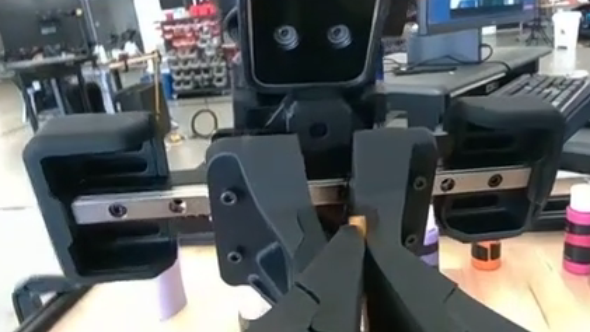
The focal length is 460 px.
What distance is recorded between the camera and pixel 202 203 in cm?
16.2

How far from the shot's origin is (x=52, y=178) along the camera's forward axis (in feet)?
0.494

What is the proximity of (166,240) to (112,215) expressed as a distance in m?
0.027

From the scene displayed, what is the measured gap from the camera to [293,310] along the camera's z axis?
67 millimetres

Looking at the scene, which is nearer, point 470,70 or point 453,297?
point 453,297

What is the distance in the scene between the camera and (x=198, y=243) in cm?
68.1

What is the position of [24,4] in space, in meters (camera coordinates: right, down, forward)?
(-2.077, -1.240, 3.588)

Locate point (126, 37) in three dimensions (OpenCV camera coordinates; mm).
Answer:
(-1828, -1406, 5046)

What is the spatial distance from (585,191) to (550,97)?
47.7cm

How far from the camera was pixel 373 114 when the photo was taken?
171mm

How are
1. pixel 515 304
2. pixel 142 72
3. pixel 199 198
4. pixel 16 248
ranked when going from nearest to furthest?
pixel 199 198, pixel 515 304, pixel 16 248, pixel 142 72

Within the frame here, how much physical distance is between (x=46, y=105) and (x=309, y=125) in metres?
4.273

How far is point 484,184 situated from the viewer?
17.3 cm

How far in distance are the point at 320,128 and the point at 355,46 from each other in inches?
1.24

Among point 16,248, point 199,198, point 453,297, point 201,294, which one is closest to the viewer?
point 453,297

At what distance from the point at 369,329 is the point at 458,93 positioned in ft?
2.889

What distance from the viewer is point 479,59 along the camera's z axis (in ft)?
3.407

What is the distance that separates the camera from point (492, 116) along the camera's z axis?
6.23 inches

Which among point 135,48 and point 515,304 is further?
point 135,48

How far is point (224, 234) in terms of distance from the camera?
153 mm

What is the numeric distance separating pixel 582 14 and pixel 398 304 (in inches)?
228.79

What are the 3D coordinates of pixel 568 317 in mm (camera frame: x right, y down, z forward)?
(271, 151, 432)

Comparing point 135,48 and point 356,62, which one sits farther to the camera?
point 135,48
